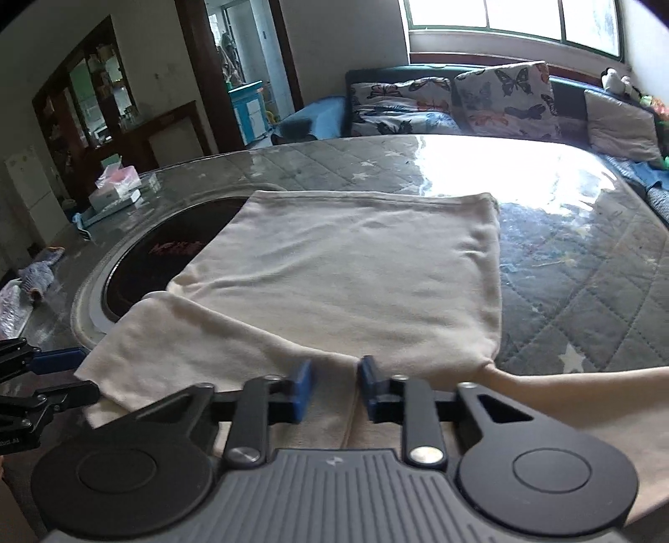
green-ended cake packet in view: NO.
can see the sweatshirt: YES.
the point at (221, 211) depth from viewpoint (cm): 39.7
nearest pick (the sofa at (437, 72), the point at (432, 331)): point at (432, 331)
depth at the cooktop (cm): 34.4
